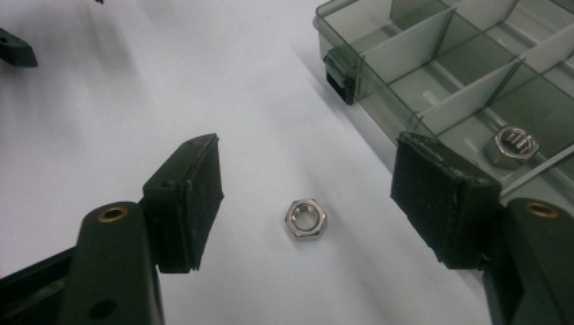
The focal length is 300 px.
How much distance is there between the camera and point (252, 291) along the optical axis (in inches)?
6.20

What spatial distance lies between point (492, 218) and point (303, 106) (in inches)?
5.80

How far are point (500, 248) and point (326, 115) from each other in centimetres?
14.2

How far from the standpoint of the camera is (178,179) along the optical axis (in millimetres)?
75

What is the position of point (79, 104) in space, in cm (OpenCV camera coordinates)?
(-16.9, -4.7, 23.8)

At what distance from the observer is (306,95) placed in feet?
0.684

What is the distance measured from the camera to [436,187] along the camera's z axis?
8.1 cm

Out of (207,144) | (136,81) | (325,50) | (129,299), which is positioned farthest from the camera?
(136,81)

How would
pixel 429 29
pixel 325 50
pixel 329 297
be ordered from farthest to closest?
pixel 325 50 → pixel 429 29 → pixel 329 297

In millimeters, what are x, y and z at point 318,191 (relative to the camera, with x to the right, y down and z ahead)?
(19, 18, 177)

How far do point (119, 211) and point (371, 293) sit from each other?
0.127m

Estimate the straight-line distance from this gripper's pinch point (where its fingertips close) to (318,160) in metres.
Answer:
0.074

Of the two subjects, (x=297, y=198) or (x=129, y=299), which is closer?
(x=129, y=299)

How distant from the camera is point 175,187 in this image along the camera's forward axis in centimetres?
7.1

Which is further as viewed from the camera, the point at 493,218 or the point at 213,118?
the point at 213,118

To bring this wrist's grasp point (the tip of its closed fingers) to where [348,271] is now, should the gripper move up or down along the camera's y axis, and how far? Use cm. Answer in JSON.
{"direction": "down", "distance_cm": 5.1}

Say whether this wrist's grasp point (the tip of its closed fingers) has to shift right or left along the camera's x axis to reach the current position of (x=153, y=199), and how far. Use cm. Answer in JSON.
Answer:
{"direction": "left", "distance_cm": 4.1}

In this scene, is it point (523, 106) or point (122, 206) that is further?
point (523, 106)

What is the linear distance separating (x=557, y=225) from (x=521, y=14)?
0.705 feet

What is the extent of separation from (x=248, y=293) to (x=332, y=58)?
0.143 m

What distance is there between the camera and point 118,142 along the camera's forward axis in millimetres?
215

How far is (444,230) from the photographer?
0.078 metres

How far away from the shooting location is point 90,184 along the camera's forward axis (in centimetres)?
20.3

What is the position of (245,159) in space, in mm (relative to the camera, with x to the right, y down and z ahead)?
(-27, -2, 193)

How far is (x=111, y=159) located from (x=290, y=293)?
15.6 centimetres

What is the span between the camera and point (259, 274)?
16.1 centimetres

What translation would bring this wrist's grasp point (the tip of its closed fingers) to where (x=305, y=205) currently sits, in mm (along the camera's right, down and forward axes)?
(2, 18, 53)
